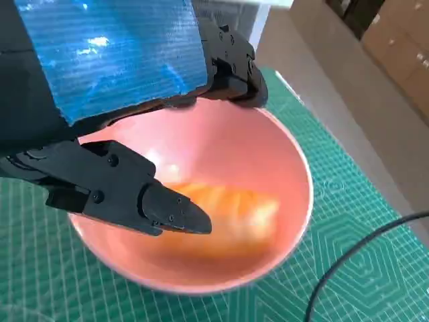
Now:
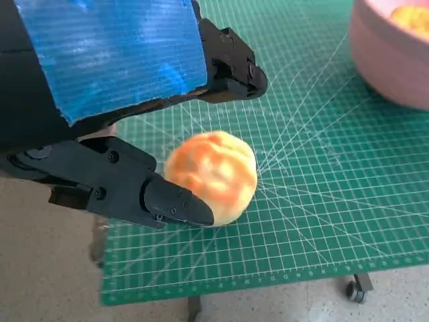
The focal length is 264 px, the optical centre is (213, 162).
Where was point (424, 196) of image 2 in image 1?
out of view
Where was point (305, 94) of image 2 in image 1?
[71, 256]
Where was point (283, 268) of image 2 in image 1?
out of view
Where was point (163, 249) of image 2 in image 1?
out of view
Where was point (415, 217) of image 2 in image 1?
out of view
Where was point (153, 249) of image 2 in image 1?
out of view
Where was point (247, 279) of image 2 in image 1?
out of view
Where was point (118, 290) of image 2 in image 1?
out of view
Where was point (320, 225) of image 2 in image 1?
out of view
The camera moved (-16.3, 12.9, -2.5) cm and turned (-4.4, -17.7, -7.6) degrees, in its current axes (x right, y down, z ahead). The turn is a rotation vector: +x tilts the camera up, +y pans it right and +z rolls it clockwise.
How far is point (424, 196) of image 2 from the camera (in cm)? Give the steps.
In image 1: out of view, so can't triangulate
Depth ≈ 23.2 cm
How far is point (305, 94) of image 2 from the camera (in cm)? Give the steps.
In image 1: (71, 256)
Lens distortion: small
Without the rotation = (71, 256) rotated by (4.4, 17.7, 7.6) degrees = (157, 213)
Shift in x = 157 - 305 = -148 px
Pixels from centre = 157 - 213 = -56 px
Depth = (focal length * move right - pixels from centre * move ahead) / shift = (264 * (-16.3) - (-56) * (-2.5)) / (-148) = (-4303.2 - 140) / (-148) = -4443.2 / (-148) = 30.0 cm
